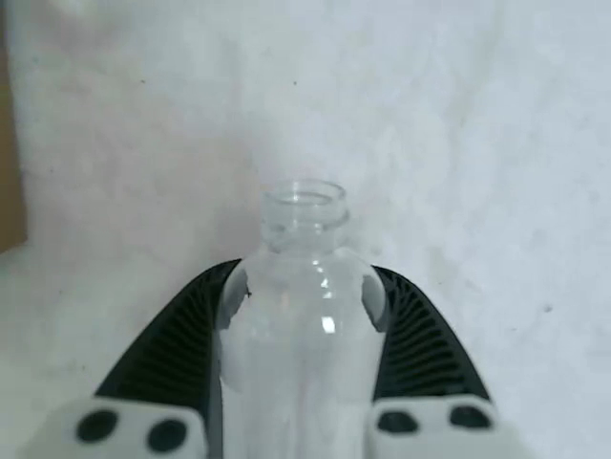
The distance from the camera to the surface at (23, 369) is 15 centimeters.
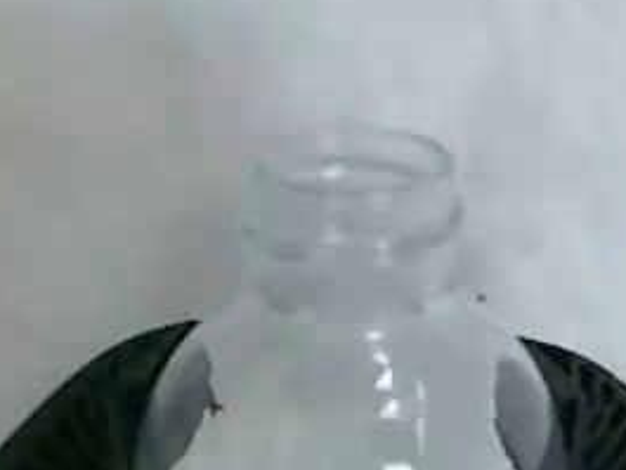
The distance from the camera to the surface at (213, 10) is 14 centimeters.
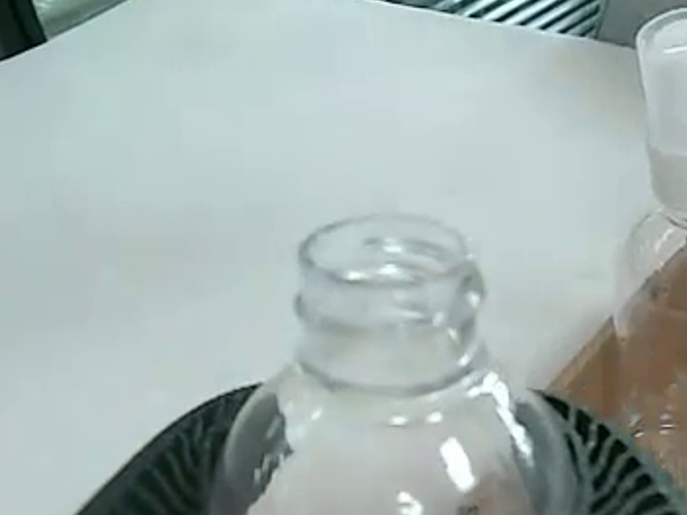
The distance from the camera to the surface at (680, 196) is 22 centimeters.
